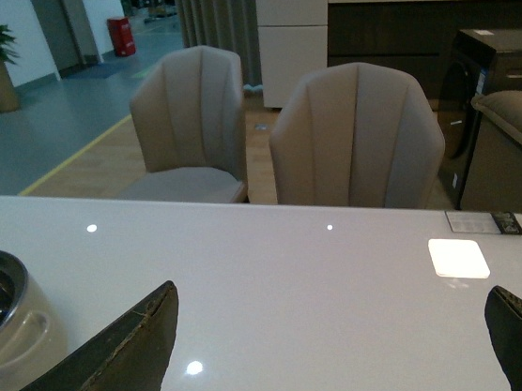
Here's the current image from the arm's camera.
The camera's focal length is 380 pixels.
Q: State the gripper-frame displacement from the fingertips to the pot at (32, 330). (in m)
A: Left 0.29m, down 0.23m and forward 0.20m
